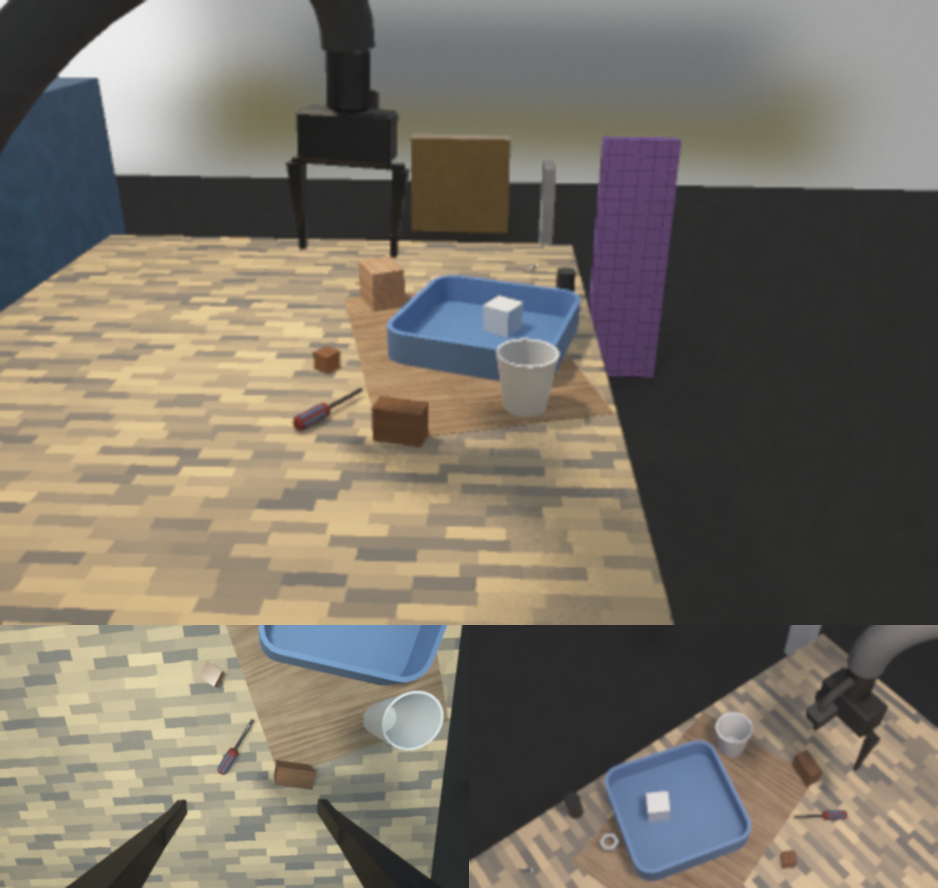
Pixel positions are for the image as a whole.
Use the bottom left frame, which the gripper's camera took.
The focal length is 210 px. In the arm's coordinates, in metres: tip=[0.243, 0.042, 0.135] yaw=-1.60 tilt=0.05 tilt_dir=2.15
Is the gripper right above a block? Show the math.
Block: pixel (294, 774)
Spot straight below the gripper: (257, 749)
Gap right in the image ~ 0.060 m
Gap up in the image ~ -0.032 m
Image right, in the arm's axes = (cos(yaw), sin(yaw)) = (cos(-1.60), sin(-1.60)) = (-0.029, -1.000)
Image up, in the arm's axes = (-sin(yaw), cos(yaw)) = (1.000, -0.029)
Move = gap right * image right + gap up * image up = 0.060 * (-0.029, -1.000) + (-0.032) * (1.000, -0.029) = (-0.034, -0.059) m
Target = tip + move = (0.243, 0.042) + (-0.034, -0.059) = (0.209, -0.017) m
Distance to move = sqrt((-0.034)**2 + (-0.059)**2) = 0.068 m
Lined up (within 0.02 m)? 0.068 >= 0.02, so no
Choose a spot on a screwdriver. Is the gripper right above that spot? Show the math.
Screwdriver: pixel (232, 753)
Spot straight below the gripper: (257, 749)
Gap right in the image ~ -0.041 m
Gap up in the image ~ -0.003 m
Image right, in the arm's axes = (cos(yaw), sin(yaw)) = (cos(-1.60), sin(-1.60)) = (-0.029, -1.000)
Image up, in the arm's axes = (-sin(yaw), cos(yaw)) = (1.000, -0.029)
Move = gap right * image right + gap up * image up = -0.041 * (-0.029, -1.000) + (-0.003) * (1.000, -0.029) = (-0.002, 0.041) m
Target = tip + move = (0.243, 0.042) + (-0.002, 0.041) = (0.241, 0.083) m
Distance to move = sqrt((-0.002)**2 + 0.041**2) = 0.041 m
Lined up (within 0.02 m)? 0.041 >= 0.02, so no
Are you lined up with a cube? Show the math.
Cube: pixel (211, 674)
Spot straight below the gripper: (257, 749)
Gap right in the image ~ -0.069 m
Gap up in the image ~ 0.122 m
Image right, in the arm's axes = (cos(yaw), sin(yaw)) = (cos(-1.60), sin(-1.60)) = (-0.029, -1.000)
Image up, in the arm's axes = (-sin(yaw), cos(yaw)) = (1.000, -0.029)
Move = gap right * image right + gap up * image up = -0.069 * (-0.029, -1.000) + 0.122 * (1.000, -0.029) = (0.124, 0.065) m
Target = tip + move = (0.243, 0.042) + (0.124, 0.065) = (0.367, 0.107) m
Distance to move = sqrt(0.124**2 + 0.065**2) = 0.140 m
Lined up (within 0.02 m)? 0.140 >= 0.02, so no
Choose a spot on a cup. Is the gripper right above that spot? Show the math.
Cup: pixel (406, 719)
Spot straight below the gripper: (257, 749)
Gap right in the image ~ 0.233 m
Gap up in the image ~ 0.052 m
Image right, in the arm's axes = (cos(yaw), sin(yaw)) = (cos(-1.60), sin(-1.60)) = (-0.029, -1.000)
Image up, in the arm's axes = (-sin(yaw), cos(yaw)) = (1.000, -0.029)
Move = gap right * image right + gap up * image up = 0.233 * (-0.029, -1.000) + 0.052 * (1.000, -0.029) = (0.045, -0.235) m
Target = tip + move = (0.243, 0.042) + (0.045, -0.235) = (0.288, -0.193) m
Distance to move = sqrt(0.045**2 + (-0.235)**2) = 0.239 m
Lined up (within 0.02 m)? 0.239 >= 0.02, so no
